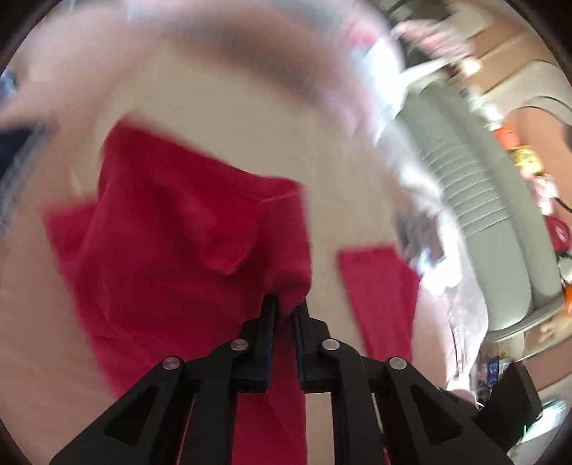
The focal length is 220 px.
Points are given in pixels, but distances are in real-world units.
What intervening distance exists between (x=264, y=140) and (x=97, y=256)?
0.24 metres

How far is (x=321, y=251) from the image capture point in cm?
24.5

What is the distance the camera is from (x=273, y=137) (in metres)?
0.29

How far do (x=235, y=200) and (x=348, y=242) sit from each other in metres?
0.18

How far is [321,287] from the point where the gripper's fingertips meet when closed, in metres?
0.10

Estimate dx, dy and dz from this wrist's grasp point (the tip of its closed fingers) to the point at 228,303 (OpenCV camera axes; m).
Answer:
(-0.041, 0.010, 0.024)

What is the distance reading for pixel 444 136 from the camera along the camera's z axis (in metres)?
0.86

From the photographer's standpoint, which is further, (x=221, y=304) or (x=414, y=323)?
(x=414, y=323)

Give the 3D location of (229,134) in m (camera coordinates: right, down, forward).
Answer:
(-0.065, -0.127, 0.235)

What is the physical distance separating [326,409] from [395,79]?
0.79 m

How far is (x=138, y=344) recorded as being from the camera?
112 millimetres

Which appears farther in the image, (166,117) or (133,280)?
(166,117)

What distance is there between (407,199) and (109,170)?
687 millimetres

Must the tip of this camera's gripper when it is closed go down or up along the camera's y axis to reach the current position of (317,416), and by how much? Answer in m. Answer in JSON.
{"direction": "down", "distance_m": 0.121}

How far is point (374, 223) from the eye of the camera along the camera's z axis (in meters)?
0.36

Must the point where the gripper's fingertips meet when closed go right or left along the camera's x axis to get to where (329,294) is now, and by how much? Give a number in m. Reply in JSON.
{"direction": "right", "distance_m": 0.048}

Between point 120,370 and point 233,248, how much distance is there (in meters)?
0.12

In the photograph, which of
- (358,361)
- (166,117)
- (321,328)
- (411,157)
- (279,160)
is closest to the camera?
(358,361)

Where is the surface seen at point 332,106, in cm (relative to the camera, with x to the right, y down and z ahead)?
(12.8, -36.3, 50.1)

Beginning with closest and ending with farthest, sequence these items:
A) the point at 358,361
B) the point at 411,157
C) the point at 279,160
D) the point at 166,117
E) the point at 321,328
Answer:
the point at 358,361
the point at 321,328
the point at 166,117
the point at 279,160
the point at 411,157

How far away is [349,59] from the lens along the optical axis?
38.5 centimetres

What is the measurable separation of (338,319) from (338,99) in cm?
54.0

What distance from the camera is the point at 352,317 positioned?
0.763ft

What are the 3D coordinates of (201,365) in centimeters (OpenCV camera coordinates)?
(-3.2, 4.7, 7.1)

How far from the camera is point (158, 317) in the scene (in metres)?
0.13

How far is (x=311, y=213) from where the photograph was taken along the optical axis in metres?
0.26
